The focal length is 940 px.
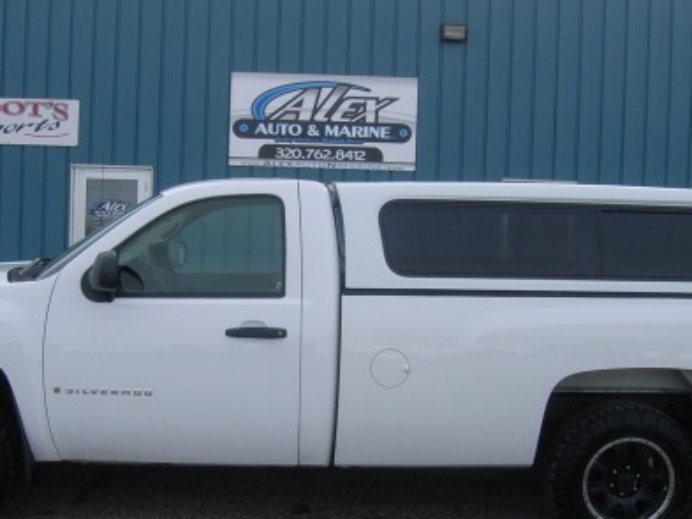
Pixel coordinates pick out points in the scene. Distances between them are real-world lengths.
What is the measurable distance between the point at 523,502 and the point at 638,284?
5.43ft

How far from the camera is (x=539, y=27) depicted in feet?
37.1

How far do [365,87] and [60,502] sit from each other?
7105 mm

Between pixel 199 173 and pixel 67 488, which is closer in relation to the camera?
pixel 67 488

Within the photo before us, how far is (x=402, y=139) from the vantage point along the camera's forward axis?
11.3 meters

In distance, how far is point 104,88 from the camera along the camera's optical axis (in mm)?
11211

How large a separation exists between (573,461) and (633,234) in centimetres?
119

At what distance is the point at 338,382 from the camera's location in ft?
14.9

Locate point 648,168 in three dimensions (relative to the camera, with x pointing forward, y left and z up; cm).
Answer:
(1136, -361, 109)

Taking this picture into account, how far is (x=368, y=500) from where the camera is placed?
555 cm

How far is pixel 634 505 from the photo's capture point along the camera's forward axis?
188 inches

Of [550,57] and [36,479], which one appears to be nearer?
[36,479]

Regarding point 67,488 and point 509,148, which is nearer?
point 67,488

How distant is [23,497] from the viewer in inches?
212

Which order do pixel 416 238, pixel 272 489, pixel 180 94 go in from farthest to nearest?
1. pixel 180 94
2. pixel 272 489
3. pixel 416 238

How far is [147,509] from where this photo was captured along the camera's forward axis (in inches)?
206

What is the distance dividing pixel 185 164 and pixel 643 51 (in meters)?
5.61

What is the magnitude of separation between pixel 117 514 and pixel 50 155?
701 cm

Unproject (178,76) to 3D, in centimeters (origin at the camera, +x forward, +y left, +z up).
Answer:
(1122, 199, 217)

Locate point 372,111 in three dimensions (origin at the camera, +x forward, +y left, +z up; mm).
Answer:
(11239, -312, 1752)

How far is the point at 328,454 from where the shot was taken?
15.2ft

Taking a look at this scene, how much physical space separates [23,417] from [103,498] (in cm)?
106

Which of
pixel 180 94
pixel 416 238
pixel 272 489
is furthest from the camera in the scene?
pixel 180 94
